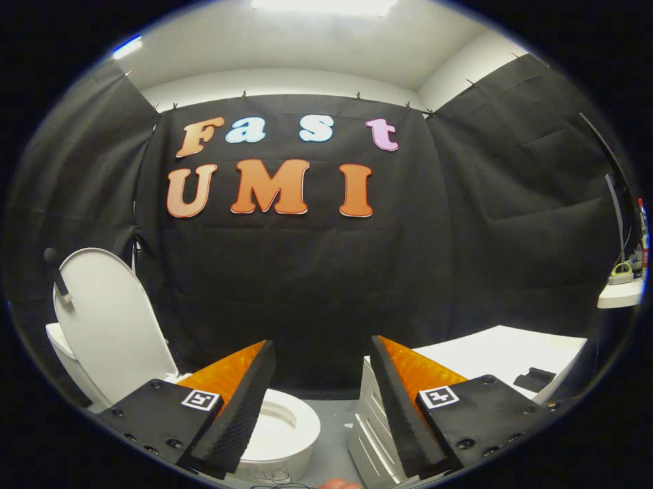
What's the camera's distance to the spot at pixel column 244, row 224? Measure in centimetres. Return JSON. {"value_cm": 106.4}
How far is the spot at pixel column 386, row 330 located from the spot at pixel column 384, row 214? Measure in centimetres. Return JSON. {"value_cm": 70.5}
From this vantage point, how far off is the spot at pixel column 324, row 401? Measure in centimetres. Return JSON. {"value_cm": 93.1}
